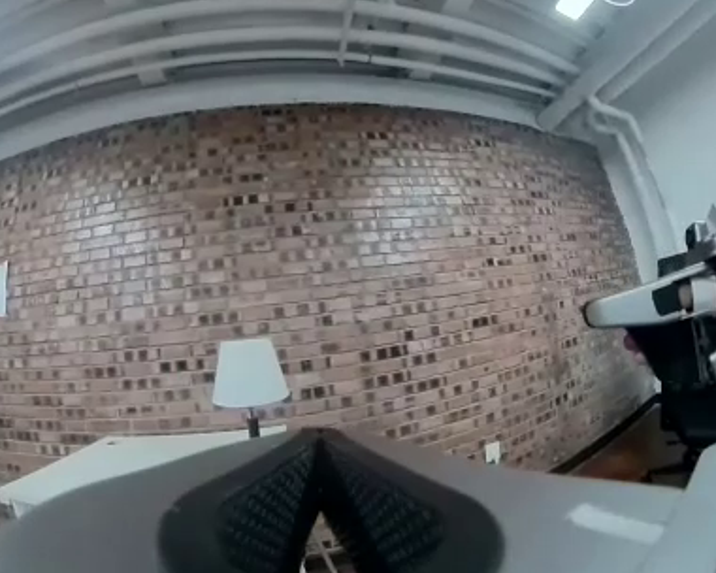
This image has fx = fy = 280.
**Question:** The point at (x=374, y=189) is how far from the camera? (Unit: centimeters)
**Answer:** 142.2 centimeters

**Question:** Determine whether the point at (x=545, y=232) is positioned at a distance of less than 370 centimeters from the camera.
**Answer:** yes

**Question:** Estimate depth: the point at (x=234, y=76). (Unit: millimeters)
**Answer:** 1353 millimeters

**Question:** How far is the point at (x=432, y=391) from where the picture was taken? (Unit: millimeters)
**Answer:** 1293 millimeters

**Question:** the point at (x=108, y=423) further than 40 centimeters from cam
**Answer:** yes

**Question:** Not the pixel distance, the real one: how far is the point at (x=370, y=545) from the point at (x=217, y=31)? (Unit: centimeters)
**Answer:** 170.4 centimeters

